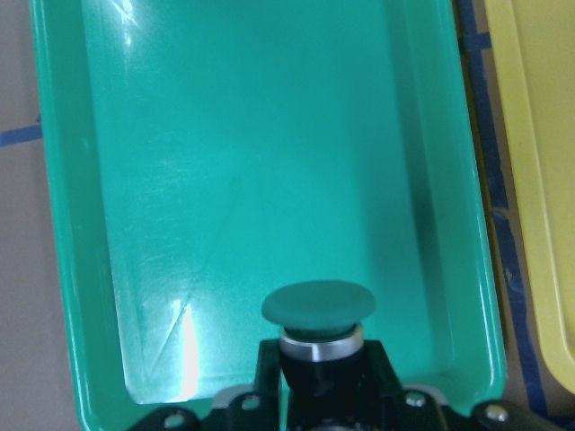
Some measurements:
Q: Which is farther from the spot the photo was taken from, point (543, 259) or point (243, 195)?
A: point (243, 195)
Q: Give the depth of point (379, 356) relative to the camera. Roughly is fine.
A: 0.14 m
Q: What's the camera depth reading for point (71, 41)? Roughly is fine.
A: 0.27 m
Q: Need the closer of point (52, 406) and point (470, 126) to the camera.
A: point (470, 126)
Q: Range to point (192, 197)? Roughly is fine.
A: 0.27 m
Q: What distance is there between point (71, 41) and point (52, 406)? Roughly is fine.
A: 0.24 m
